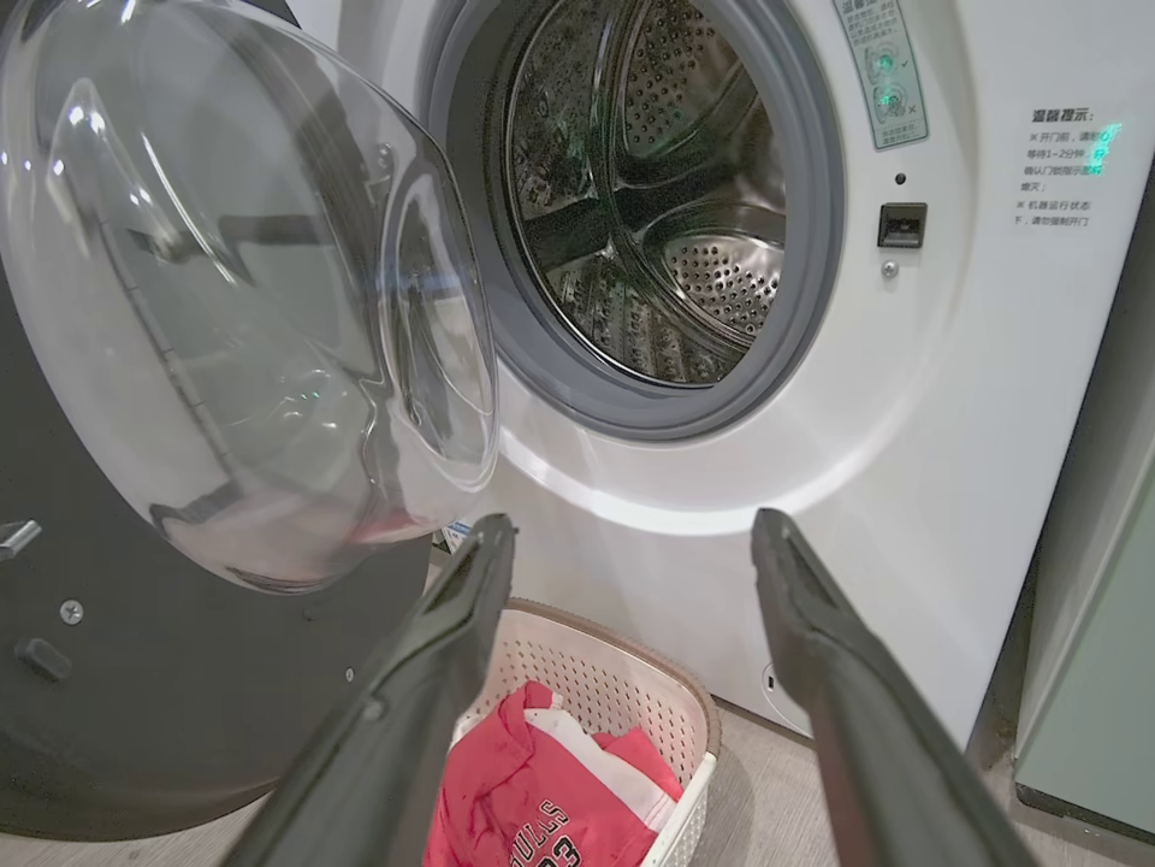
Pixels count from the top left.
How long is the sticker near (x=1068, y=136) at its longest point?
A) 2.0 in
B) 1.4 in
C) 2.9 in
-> A
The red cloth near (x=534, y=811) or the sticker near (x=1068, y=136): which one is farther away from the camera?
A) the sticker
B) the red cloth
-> B
